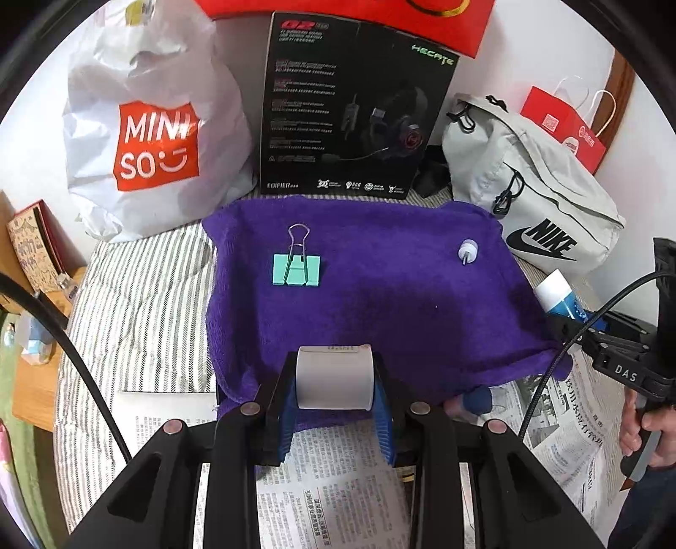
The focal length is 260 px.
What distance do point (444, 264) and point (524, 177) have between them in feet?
0.576

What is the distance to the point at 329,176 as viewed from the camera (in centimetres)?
30.4

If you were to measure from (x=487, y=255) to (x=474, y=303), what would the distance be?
0.308 feet

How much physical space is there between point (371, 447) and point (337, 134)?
30.9 centimetres

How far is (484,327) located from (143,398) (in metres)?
0.323

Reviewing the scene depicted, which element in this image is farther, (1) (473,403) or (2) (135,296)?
(2) (135,296)

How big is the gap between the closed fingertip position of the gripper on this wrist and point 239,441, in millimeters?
76

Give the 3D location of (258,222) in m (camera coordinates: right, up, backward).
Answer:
(-0.075, 0.072, -0.245)

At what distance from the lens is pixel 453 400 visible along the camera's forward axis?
0.560 ft

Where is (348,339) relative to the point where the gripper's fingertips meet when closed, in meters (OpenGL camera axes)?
(0.012, -0.002, -0.078)

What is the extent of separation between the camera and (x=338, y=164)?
29.2 centimetres

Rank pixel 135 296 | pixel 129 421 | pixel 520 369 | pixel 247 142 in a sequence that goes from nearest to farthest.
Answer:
pixel 129 421, pixel 520 369, pixel 135 296, pixel 247 142

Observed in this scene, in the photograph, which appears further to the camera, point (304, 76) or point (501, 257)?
point (501, 257)

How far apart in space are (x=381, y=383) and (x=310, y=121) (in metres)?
0.269

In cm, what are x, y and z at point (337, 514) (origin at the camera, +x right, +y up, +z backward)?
(0.3, -15.2, -13.2)

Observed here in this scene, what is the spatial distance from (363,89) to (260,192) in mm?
179

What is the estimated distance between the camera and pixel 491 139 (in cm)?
24.0

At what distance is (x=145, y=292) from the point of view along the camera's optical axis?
0.205 meters

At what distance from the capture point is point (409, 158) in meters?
0.297

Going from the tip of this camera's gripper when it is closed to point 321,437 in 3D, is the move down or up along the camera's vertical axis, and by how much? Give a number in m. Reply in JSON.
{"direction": "down", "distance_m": 0.067}

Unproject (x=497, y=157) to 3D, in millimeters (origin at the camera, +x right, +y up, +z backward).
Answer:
(208, 173, -245)

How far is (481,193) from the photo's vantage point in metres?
0.291

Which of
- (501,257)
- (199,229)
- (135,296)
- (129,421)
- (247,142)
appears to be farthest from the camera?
(501,257)

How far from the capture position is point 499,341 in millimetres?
231

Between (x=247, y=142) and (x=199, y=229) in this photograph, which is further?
(x=199, y=229)

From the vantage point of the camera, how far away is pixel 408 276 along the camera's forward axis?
0.261 meters

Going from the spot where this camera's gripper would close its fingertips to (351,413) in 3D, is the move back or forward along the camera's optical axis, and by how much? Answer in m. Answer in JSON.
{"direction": "forward", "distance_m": 0.025}
